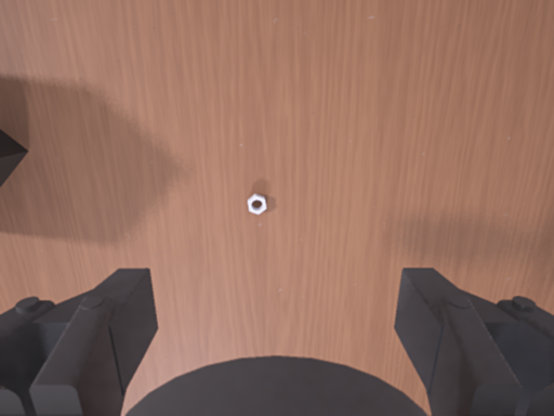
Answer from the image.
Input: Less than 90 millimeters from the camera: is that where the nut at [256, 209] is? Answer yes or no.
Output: no
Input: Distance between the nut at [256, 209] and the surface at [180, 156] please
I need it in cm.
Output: roughly 5.2 centimeters
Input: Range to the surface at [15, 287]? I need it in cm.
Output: roughly 20.0 centimeters
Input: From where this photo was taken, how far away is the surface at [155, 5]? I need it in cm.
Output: roughly 15.8 centimeters
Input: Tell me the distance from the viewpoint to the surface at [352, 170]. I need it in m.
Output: roughly 0.190 meters
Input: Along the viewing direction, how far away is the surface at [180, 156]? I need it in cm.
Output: roughly 18.1 centimeters
